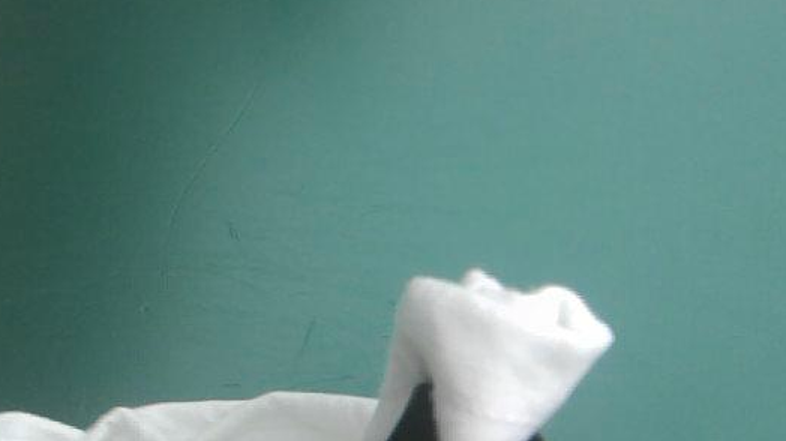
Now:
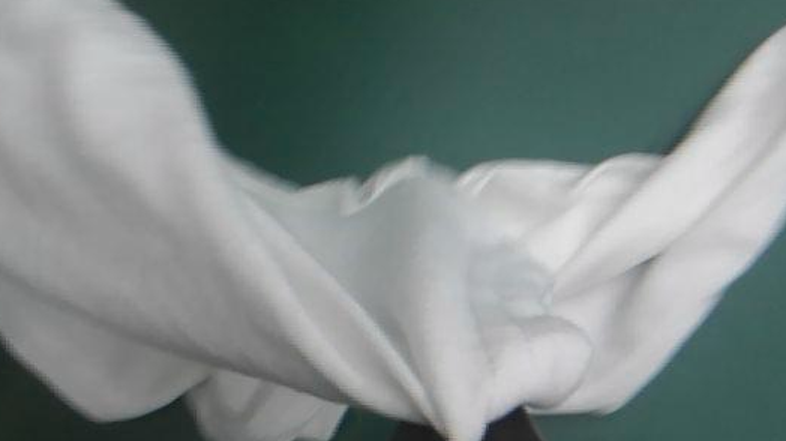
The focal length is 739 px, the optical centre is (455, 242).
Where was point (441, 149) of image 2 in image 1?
[56, 402]
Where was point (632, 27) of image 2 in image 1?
[257, 216]
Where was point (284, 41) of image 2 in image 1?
out of view
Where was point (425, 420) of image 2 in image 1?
on the gripper
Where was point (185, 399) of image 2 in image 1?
out of view
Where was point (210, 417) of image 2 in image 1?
out of view
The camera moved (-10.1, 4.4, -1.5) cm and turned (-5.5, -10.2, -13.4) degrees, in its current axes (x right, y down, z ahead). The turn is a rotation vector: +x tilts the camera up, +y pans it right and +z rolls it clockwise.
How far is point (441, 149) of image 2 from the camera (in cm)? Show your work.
Match in image 1: (56, 402)
Lens distortion: small
With the camera's turn undone = (56, 402) rotated by (5.5, 10.2, 13.4) degrees = (199, 247)
Disparity in x = 199 - 441 = -242 px
Pixels from centre = 199 - 455 = -256 px
Depth = (focal length * move right - pixels from centre * move ahead) / disparity = (739 * (-10.1) - (-256) * (-1.5)) / (-242) = (-7463.9 - 384) / (-242) = -7847.9 / (-242) = 32.4 cm
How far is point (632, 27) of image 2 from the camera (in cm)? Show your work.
Match in image 1: (257, 216)
Lens distortion: small
With the camera's turn undone = (257, 216) rotated by (5.5, 10.2, 13.4) degrees = (410, 117)
Disparity in x = 410 - 632 = -222 px
Pixels from centre = 410 - 455 = -45 px
Depth = (focal length * move right - pixels from centre * move ahead) / disparity = (739 * (-10.1) - (-45) * (-1.5)) / (-222) = (-7463.9 - 67.5) / (-222) = -7531.4 / (-222) = 33.9 cm
